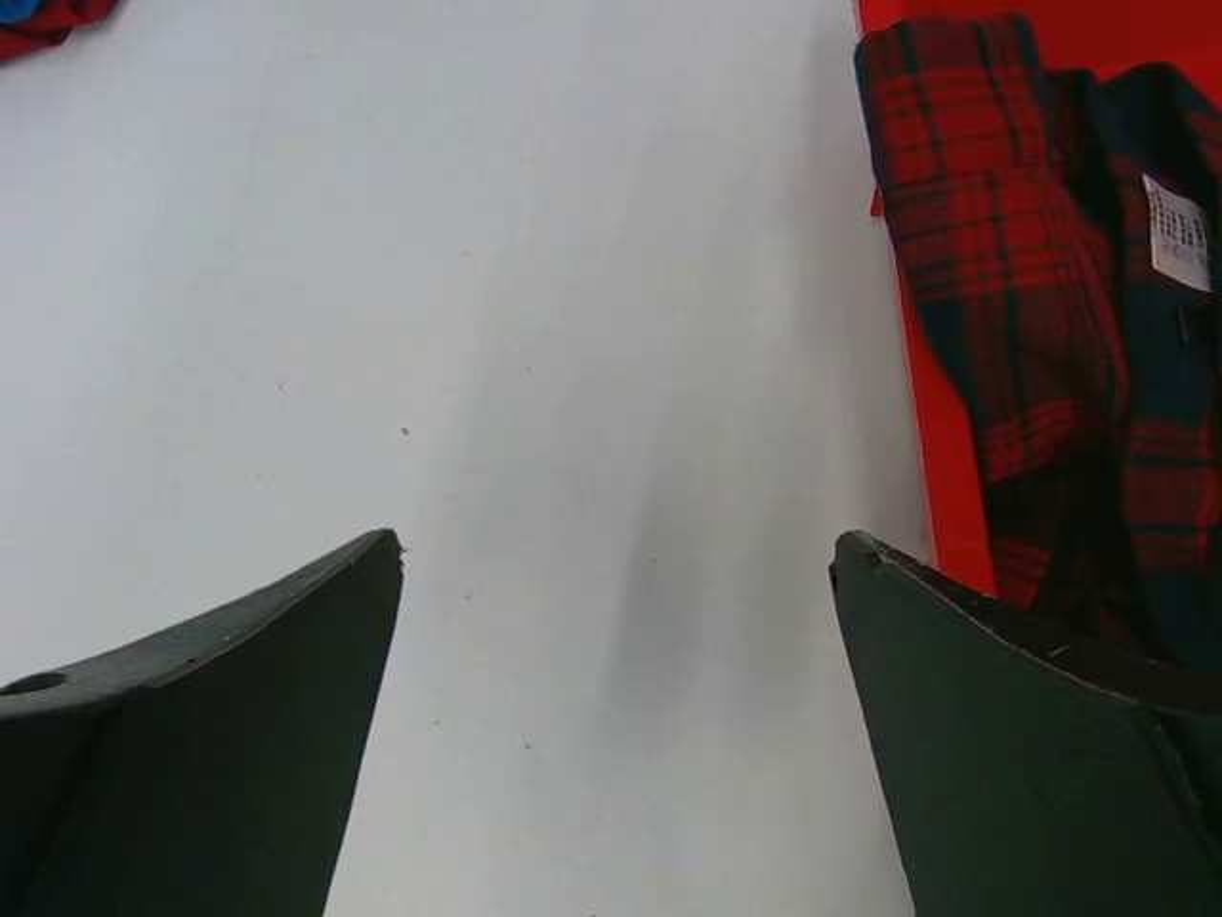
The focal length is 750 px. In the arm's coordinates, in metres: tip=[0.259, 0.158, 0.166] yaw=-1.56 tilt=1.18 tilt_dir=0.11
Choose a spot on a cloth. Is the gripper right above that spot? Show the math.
Cloth: at (1012, 163)
Spot straight below the gripper: (697, 611)
Gap right in the picture ~ 0.099 m
Gap up in the picture ~ 0.101 m
Picture right, in the arm's axes = (cos(yaw), sin(yaw)) = (cos(-1.56), sin(-1.56)) = (0.011, -1.000)
Picture up, in the arm's axes = (-sin(yaw), cos(yaw)) = (1.000, 0.011)
Move = gap right * picture right + gap up * picture up = 0.099 * (0.011, -1.000) + 0.101 * (1.000, 0.011) = (0.102, -0.098) m
New position = tip + move = (0.259, 0.158) + (0.102, -0.098) = (0.361, 0.060) m
Length of the move = sqrt(0.102**2 + (-0.098)**2) = 0.141 m
Lined up (within 0.02 m)? 0.141 >= 0.02, so no
